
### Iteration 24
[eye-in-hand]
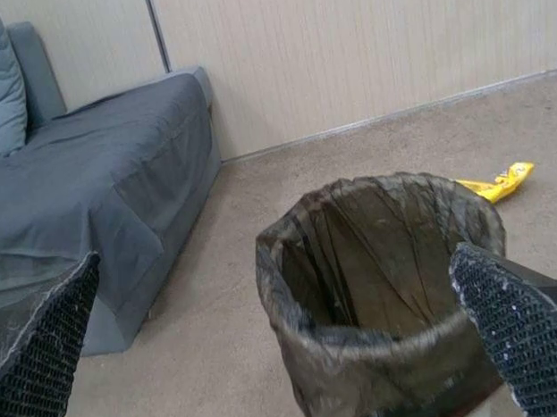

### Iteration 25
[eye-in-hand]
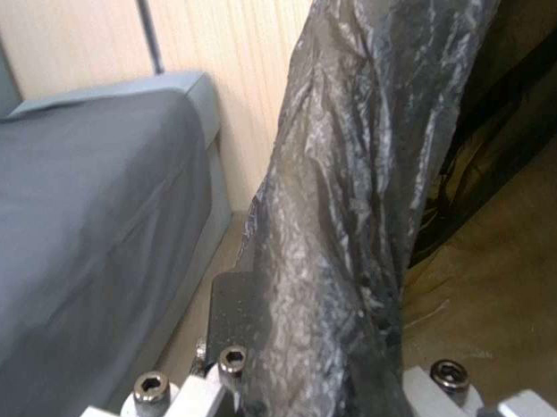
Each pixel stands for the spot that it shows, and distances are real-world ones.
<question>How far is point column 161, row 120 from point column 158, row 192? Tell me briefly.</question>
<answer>Somewhere around 10.8 centimetres.</answer>
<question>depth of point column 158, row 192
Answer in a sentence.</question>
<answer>The camera is 67.6 centimetres from point column 158, row 192.</answer>
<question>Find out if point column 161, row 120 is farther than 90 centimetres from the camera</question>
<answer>nope</answer>
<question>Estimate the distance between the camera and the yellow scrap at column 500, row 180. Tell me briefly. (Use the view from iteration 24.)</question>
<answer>Approximately 94.8 centimetres.</answer>
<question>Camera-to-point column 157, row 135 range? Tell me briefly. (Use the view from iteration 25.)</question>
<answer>70.6 centimetres, roughly.</answer>
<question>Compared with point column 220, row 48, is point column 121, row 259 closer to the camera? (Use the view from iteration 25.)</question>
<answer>yep</answer>
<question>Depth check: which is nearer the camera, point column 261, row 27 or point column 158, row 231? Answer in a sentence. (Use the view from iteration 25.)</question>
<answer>The nearer one is point column 158, row 231.</answer>
